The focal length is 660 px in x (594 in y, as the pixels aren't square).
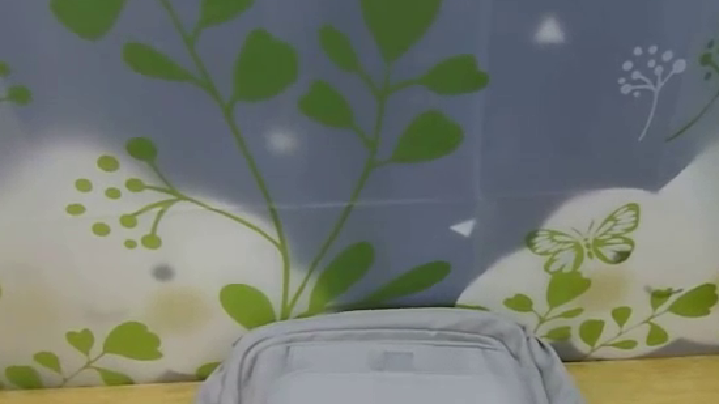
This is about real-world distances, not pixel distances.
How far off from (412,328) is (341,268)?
0.097 m

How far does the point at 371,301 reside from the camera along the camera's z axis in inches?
26.94

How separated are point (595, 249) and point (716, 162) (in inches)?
5.74

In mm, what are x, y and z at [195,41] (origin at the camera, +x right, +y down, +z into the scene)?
(-119, -129, 535)

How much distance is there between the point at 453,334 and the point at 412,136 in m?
0.220

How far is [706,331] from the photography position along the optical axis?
73.1 centimetres

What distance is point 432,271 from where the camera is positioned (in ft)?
2.177

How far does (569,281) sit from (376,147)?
27.2cm

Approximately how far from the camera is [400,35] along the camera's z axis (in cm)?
53.9

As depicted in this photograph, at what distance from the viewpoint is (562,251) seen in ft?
2.158

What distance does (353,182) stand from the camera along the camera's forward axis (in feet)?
1.965

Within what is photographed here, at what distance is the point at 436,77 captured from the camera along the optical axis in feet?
1.826

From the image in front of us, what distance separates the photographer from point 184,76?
0.552 metres

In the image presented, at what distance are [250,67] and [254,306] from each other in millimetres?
262

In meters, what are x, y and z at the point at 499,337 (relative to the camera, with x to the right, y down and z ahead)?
(0.140, 0.151, 0.637)

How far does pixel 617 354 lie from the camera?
746mm

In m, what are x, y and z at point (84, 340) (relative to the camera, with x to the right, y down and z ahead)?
(-0.273, 0.156, 0.679)
